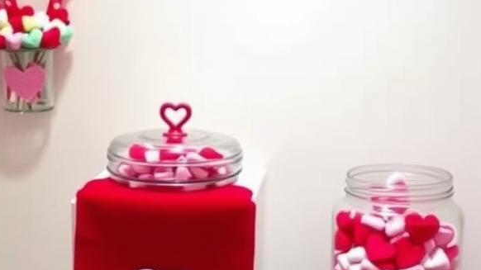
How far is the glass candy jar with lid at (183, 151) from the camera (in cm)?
239.5
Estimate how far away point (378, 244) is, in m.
2.293
